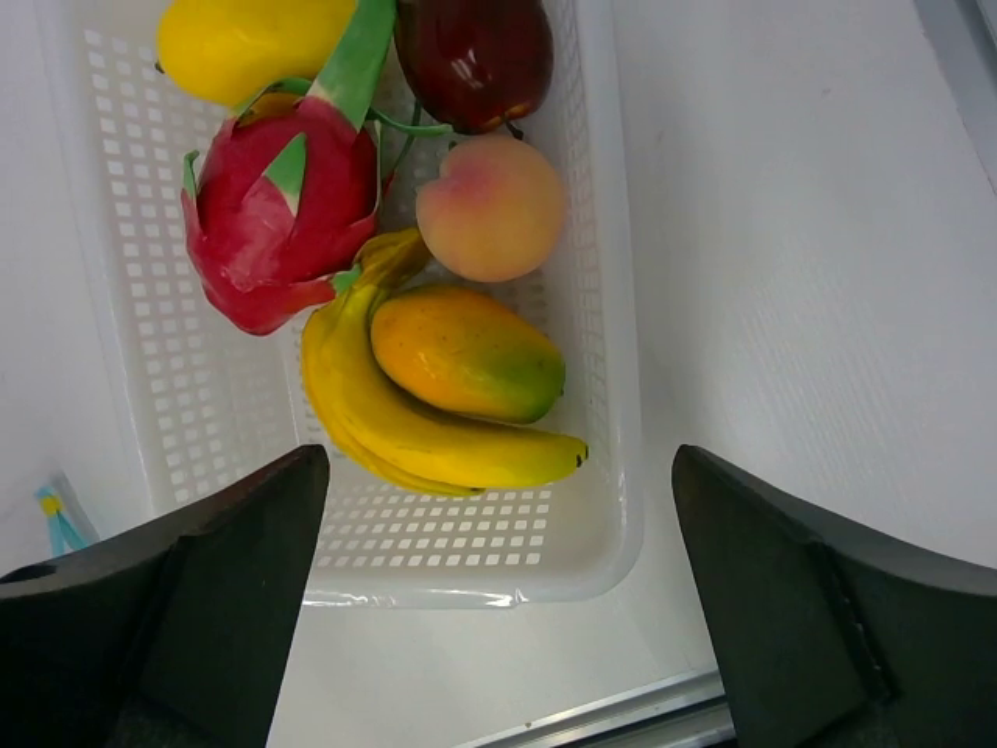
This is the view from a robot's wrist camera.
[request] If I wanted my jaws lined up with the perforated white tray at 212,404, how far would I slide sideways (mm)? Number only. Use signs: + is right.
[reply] -169
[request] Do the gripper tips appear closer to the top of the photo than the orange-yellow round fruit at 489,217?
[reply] no
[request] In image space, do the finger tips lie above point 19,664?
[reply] yes
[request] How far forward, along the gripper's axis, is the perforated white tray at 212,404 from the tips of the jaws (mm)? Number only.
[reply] 138
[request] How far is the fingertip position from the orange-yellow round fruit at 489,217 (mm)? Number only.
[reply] 170
